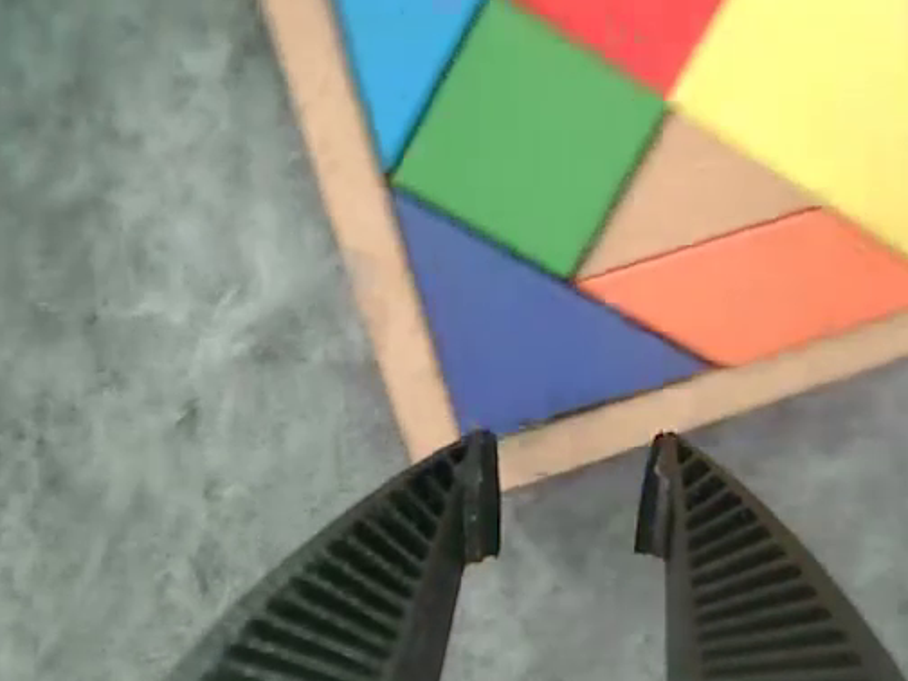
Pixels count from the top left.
The green square has a depth from the camera of 0.144 metres.
The width of the green square is 0.036 metres.
